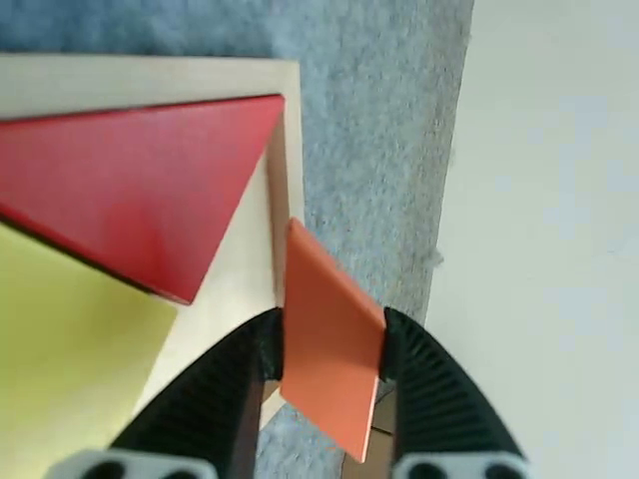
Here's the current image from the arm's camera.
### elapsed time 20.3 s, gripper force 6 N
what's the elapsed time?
20.3 s

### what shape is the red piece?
Triangular

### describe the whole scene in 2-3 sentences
A light wooden tray with a red piece and a yellow piece sits on a mottled blue-grey surface at the left. A gripper with black fingers holds an orange piece near the tray's right edge. A plain off-white surface fills the right side of the view.

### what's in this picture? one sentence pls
A black two-fingered gripper holds an orange puzzle piece next to a light wooden tray with red and yellow pieces in it.

### Tell me the distance from the viewpoint to the red triangle seen at (141, 180).
Estimated at 9.6 centimetres.

